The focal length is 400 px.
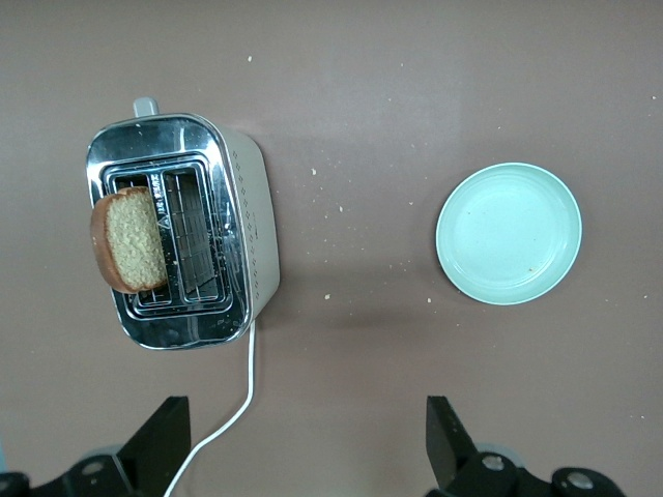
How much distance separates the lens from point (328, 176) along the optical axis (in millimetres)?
573

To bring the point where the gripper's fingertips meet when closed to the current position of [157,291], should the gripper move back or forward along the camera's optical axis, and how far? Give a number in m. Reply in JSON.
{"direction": "forward", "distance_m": 0.268}

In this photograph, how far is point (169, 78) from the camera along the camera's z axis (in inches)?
22.10

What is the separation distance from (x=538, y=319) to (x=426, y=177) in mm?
270

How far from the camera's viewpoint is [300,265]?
59.9cm

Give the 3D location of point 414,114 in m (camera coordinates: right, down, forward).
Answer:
(0.110, -0.191, 0.552)

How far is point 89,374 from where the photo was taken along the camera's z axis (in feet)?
2.137

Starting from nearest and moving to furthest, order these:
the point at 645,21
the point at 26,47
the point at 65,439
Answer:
the point at 645,21
the point at 26,47
the point at 65,439

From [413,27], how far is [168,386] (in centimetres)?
65.0

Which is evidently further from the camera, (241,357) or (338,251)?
(241,357)

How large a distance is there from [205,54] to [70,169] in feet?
0.867

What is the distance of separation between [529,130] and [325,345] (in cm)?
42.4

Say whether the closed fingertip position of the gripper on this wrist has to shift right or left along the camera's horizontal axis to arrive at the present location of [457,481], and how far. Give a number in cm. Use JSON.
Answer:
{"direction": "right", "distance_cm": 4.1}

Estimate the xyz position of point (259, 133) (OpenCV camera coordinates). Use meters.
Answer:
(-0.107, -0.170, 0.568)

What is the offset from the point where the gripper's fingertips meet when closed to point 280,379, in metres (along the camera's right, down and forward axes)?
(-0.076, 0.138, 0.469)

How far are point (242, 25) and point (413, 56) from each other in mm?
237

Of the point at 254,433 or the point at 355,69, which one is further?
the point at 254,433

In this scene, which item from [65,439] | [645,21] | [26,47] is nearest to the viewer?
[645,21]

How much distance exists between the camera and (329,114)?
1.832ft

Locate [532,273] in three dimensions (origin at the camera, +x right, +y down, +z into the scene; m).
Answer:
(0.285, 0.030, 0.574)

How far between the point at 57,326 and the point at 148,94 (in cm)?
39.5

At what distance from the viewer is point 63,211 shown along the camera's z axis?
605mm

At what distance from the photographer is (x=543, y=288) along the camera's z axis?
0.569 m

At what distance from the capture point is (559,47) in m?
0.527

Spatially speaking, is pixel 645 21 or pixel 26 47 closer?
pixel 645 21

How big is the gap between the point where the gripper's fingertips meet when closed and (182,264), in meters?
0.306

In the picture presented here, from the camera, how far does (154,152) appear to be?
39.9 centimetres
